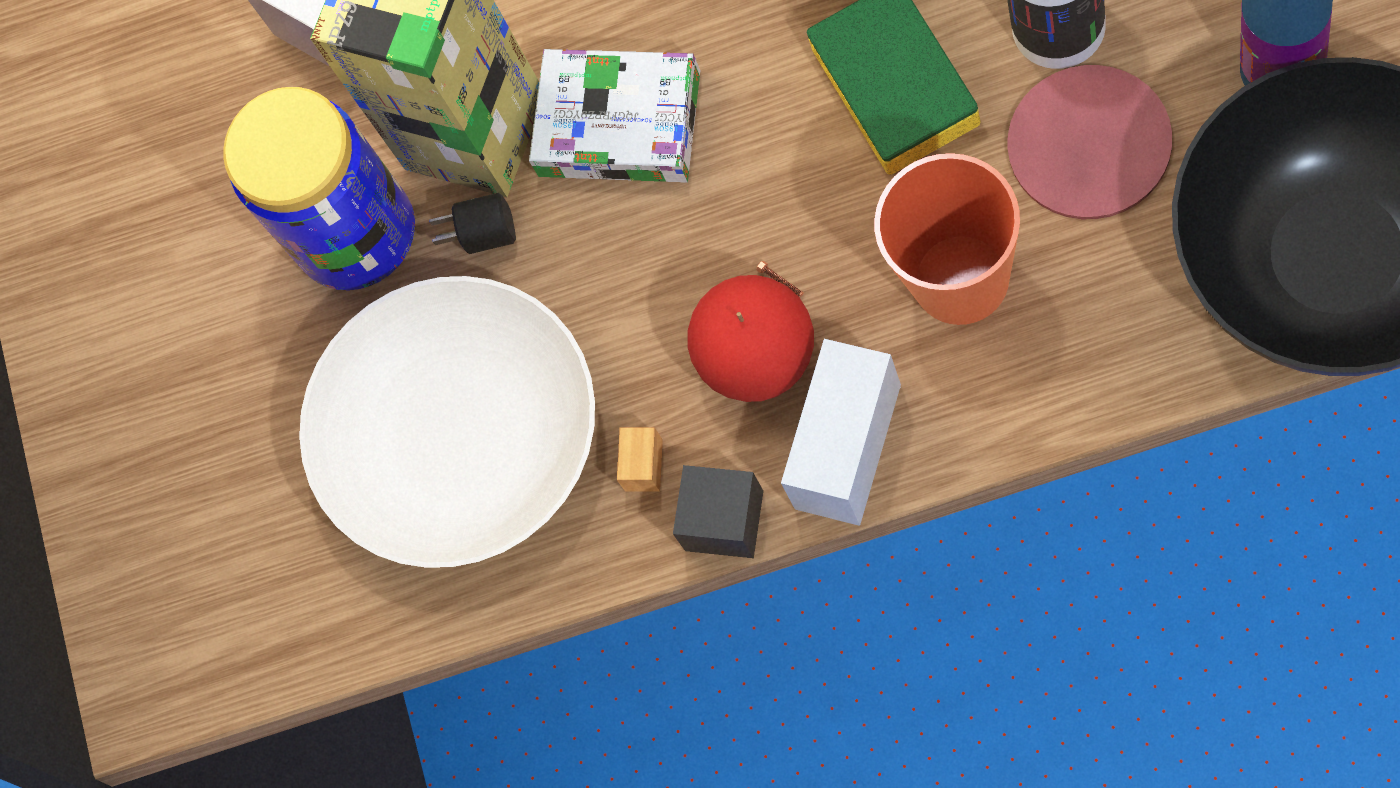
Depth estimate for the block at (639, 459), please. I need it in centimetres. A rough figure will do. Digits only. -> 160
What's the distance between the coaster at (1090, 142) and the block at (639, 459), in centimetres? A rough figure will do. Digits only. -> 32
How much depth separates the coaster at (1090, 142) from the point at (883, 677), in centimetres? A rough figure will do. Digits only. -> 82
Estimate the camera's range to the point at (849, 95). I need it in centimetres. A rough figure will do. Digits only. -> 164
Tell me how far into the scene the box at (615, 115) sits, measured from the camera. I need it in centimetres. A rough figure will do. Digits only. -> 166
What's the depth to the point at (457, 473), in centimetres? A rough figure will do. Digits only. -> 164
